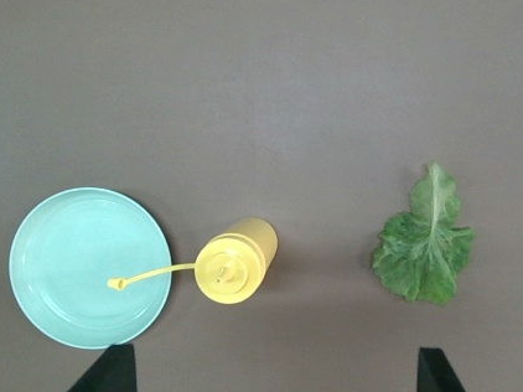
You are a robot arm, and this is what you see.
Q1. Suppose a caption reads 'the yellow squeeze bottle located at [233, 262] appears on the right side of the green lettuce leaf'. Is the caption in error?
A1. yes

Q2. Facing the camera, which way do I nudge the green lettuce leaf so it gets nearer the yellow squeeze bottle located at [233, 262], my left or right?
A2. right

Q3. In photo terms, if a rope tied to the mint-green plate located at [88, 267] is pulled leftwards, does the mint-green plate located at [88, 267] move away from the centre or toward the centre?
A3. away from the centre

